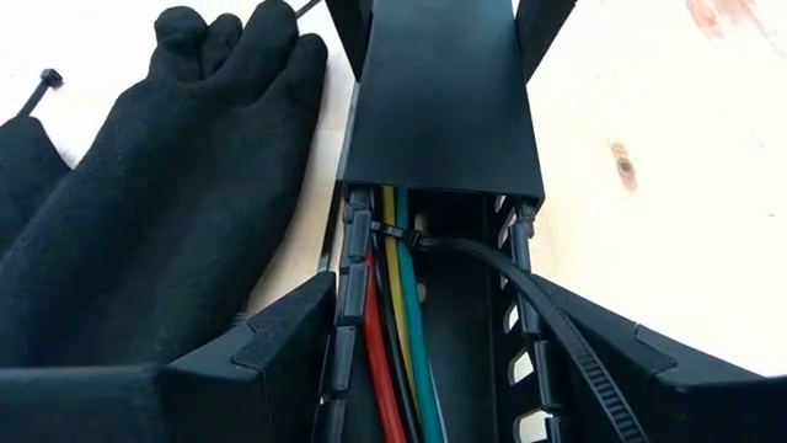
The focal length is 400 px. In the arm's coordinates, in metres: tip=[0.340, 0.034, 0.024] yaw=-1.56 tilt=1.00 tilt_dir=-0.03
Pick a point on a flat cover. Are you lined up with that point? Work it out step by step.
Flat cover: pixel (440, 99)
Where the gripper would land if lowered vertically: (427, 318)
Error right in the image ≈ 0.002 m
Error up in the image ≈ 0.047 m
Image right, in the arm's axes = (cos(yaw), sin(yaw)) = (cos(-1.56), sin(-1.56)) = (0.011, -1.000)
Image up, in the arm's axes = (-sin(yaw), cos(yaw)) = (1.000, 0.011)
Move = error right × image right + error up × image up = 0.002 × (0.011, -1.000) + 0.047 × (1.000, 0.011) = (0.047, -0.001) m
New position = tip + move = (0.340, 0.034) + (0.047, -0.001) = (0.387, 0.033) m
Distance to move = √(0.047² + (-0.001)²) = 0.047 m
Lined up (within 0.02 m)? 0.047 ≥ 0.02, so no
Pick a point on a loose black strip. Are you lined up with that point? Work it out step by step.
Loose black strip: pixel (558, 319)
Where the gripper would land if lowered vertically: (427, 318)
Error right in the image ≈ 0.023 m
Error up in the image ≈ -0.016 m
Image right, in the arm's axes = (cos(yaw), sin(yaw)) = (cos(-1.56), sin(-1.56)) = (0.011, -1.000)
Image up, in the arm's axes = (-sin(yaw), cos(yaw)) = (1.000, 0.011)
Move = error right × image right + error up × image up = 0.023 × (0.011, -1.000) + (-0.016) × (1.000, 0.011) = (-0.016, -0.023) m
New position = tip + move = (0.340, 0.034) + (-0.016, -0.023) = (0.324, 0.011) m
Distance to move = √((-0.016)² + (-0.023)²) = 0.028 m
Lined up (within 0.02 m)? 0.028 ≥ 0.02, so no
